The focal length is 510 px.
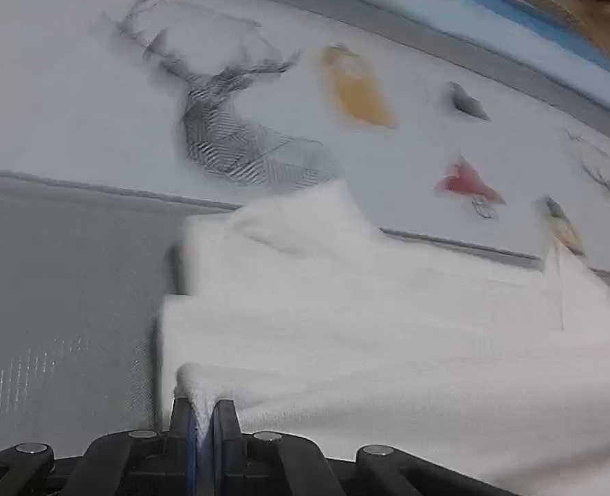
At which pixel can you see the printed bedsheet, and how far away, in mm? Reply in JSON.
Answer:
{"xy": [219, 103], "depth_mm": 400}

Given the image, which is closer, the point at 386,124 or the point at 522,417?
the point at 522,417

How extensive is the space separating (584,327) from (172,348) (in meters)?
0.388

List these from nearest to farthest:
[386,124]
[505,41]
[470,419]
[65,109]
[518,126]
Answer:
1. [470,419]
2. [65,109]
3. [386,124]
4. [518,126]
5. [505,41]

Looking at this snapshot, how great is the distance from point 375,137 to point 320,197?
0.143 meters

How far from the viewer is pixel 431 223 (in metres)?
0.426

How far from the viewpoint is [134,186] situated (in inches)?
12.39

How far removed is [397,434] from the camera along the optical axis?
0.192 meters

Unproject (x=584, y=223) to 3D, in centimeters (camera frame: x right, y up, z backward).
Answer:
(35.7, 3.7, -58.0)

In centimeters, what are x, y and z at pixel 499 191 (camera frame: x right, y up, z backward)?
(20.9, 6.1, -51.7)

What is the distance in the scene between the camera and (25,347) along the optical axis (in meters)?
0.227

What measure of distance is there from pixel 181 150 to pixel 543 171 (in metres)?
0.470

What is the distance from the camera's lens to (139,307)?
269mm

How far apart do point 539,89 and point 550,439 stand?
29.49 inches

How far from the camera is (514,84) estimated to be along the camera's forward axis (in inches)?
29.39

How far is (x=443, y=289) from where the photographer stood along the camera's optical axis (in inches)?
14.42

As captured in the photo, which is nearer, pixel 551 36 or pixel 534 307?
pixel 534 307

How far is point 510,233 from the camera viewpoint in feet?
1.571
